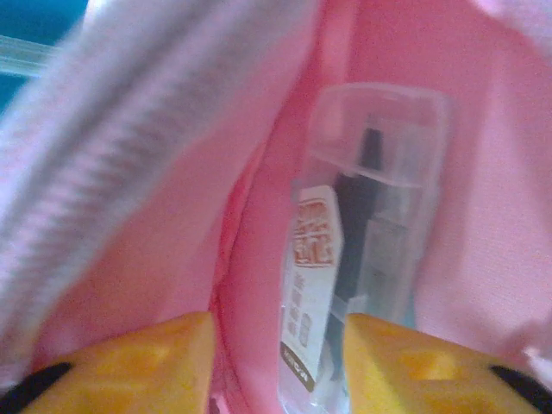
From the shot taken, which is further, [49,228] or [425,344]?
[425,344]

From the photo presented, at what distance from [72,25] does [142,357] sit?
605 millimetres

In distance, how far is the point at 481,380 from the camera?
0.059 m

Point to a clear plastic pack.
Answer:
[362,224]

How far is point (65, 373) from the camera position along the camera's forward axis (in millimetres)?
61

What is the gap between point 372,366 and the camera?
67 millimetres

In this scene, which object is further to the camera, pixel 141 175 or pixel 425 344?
pixel 425 344

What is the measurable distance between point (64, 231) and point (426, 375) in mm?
74

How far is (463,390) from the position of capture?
5.8cm

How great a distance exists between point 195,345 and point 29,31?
0.651 meters

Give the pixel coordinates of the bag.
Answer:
[172, 259]

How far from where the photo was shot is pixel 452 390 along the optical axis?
2.28 inches

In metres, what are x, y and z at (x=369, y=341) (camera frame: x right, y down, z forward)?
(0.021, 0.029, 0.074)

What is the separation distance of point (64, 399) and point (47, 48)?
0.690 meters

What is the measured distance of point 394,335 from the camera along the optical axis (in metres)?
0.077

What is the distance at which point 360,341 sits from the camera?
76 mm

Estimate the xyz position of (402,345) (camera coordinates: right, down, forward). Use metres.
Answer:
(0.027, 0.030, 0.072)

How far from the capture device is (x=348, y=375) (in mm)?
87
